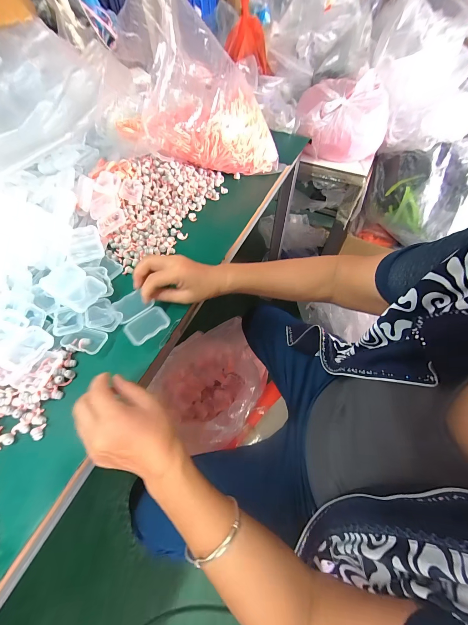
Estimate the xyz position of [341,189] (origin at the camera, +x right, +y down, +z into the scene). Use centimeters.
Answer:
(31.7, -36.3, 75.9)

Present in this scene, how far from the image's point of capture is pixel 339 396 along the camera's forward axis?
0.383 m

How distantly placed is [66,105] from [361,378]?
72.9 centimetres

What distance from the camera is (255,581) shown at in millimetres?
234

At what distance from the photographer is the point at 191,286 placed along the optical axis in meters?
0.363

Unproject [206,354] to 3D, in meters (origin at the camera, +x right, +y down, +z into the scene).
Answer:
(-0.093, 0.139, 0.862)

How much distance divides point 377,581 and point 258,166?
26.24 inches

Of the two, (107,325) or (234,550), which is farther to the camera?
(107,325)

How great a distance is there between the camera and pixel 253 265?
1.342 ft

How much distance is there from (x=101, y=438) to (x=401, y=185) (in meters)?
0.943

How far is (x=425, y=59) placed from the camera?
27.95 inches

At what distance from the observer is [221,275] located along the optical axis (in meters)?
0.381

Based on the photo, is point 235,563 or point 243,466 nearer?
point 235,563

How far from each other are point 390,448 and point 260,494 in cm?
22.8

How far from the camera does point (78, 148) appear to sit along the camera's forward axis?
0.551 metres

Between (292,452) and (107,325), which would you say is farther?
(292,452)

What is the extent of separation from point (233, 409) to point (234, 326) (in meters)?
0.262

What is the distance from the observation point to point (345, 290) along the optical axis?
0.373m

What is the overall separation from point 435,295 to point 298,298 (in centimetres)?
19.1

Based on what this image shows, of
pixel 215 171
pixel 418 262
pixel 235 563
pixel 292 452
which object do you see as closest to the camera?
pixel 235 563

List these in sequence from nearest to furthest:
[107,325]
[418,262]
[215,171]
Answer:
[418,262]
[107,325]
[215,171]

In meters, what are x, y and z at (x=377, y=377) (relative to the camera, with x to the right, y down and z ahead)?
(0.172, 0.077, 0.307)

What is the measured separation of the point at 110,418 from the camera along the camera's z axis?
0.816ft
